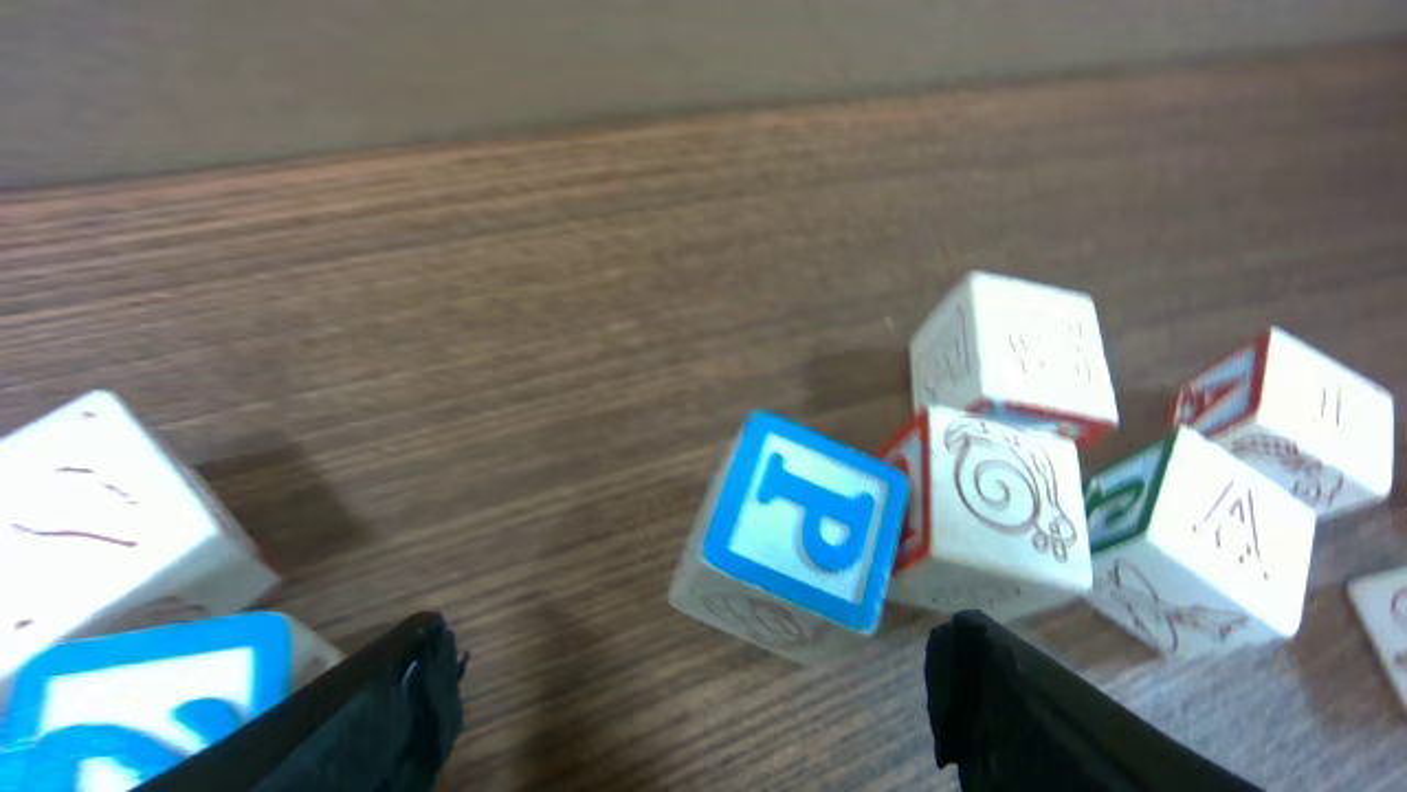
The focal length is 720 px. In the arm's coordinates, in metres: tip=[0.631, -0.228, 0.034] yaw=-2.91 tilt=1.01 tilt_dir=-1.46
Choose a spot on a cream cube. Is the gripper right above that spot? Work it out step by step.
Cream cube: at (1278, 403)
Where the gripper would land: (653, 699)
Offset right in the picture: about 0.130 m
Offset up in the picture: about 0.059 m
Picture right, in the arm's axes = (cos(yaw), sin(yaw)) = (cos(-2.91), sin(-2.91)) = (-0.973, -0.230)
Picture up, in the arm's axes = (-sin(yaw), cos(yaw)) = (0.230, -0.973)
Move = offset right * picture right + offset up * picture up = 0.130 * (-0.973, -0.230) + 0.059 * (0.230, -0.973) = (-0.113, -0.087) m
Goal = tip + move = (0.631, -0.228) + (-0.113, -0.087) = (0.518, -0.315) m
Distance to move = sqrt((-0.113)^2 + (-0.087)^2) = 0.143 m
Lined up (within 0.02 m)? 0.143 >= 0.02, so no
